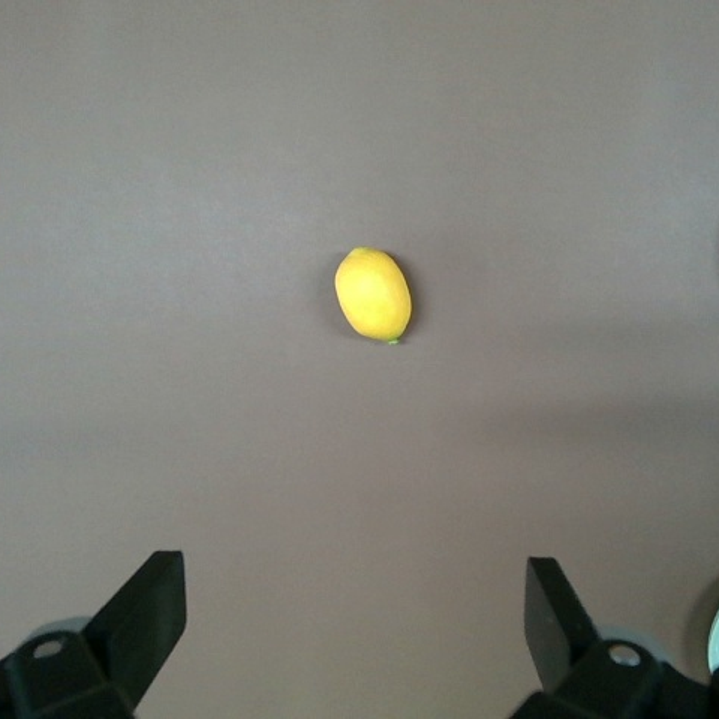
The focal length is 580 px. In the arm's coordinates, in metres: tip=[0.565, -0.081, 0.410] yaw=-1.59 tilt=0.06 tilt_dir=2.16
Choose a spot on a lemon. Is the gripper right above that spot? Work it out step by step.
Lemon: pixel (373, 292)
Where the gripper would land: (401, 378)
Gap right in the picture ≈ -0.022 m
Gap up in the picture ≈ 0.085 m
Picture right, in the arm's axes = (cos(yaw), sin(yaw)) = (cos(-1.59), sin(-1.59)) = (-0.019, -1.000)
Picture up, in the arm's axes = (-sin(yaw), cos(yaw)) = (1.000, -0.019)
Move = gap right · picture right + gap up · picture up = -0.022 · (-0.019, -1.000) + 0.085 · (1.000, -0.019) = (0.085, 0.020) m
New position = tip + move = (0.565, -0.081) + (0.085, 0.020) = (0.650, -0.061) m
Length of the move = √(0.085² + 0.020²) = 0.087 m
Lined up (within 0.02 m)? 0.087 ≥ 0.02, so no
